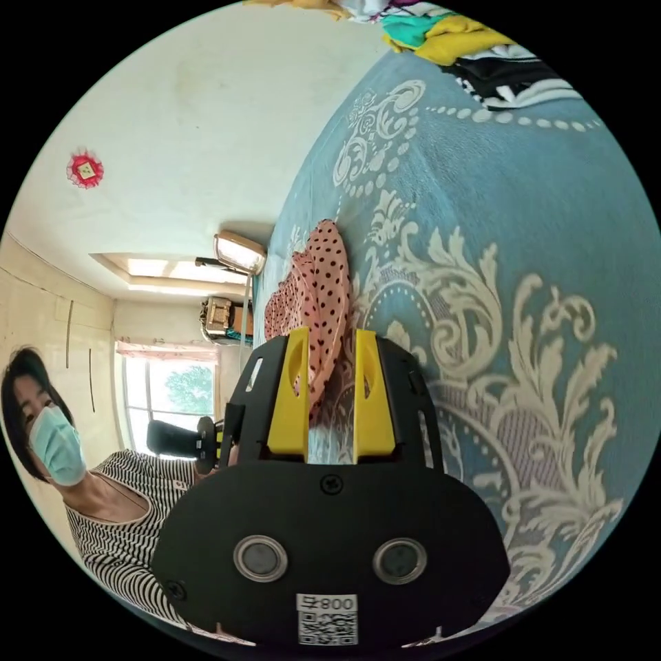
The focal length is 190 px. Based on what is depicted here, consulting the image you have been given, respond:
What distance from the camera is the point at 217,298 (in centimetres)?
268.5

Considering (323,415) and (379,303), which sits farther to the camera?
(323,415)

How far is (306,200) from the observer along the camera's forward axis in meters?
0.506

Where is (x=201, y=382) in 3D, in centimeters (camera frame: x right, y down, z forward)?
(-266.4, 93.4, 332.6)

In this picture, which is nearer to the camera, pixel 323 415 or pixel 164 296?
pixel 323 415

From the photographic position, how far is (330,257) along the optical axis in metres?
0.260

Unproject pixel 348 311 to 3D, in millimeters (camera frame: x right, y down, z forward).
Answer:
(21, -32, 248)

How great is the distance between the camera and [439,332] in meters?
0.128

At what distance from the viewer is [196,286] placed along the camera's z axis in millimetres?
2311

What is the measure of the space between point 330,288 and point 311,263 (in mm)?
65

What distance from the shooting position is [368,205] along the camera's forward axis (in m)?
0.220

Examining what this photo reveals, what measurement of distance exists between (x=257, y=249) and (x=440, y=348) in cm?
135.0

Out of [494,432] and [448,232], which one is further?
[448,232]

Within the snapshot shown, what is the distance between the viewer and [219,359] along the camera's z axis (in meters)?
3.394

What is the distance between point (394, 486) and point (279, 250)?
3.004ft

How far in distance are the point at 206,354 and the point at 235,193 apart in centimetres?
335.9

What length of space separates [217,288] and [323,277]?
9.217 ft

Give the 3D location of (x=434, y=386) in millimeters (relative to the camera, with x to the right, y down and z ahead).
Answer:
(75, 37, 128)

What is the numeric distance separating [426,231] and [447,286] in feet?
0.183

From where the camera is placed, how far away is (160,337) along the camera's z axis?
285.4cm

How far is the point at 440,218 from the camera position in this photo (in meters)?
0.126

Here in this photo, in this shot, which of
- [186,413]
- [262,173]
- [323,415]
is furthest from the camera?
[186,413]

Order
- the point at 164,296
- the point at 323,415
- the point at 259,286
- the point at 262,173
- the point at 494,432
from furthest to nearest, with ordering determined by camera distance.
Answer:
the point at 164,296
the point at 259,286
the point at 262,173
the point at 323,415
the point at 494,432
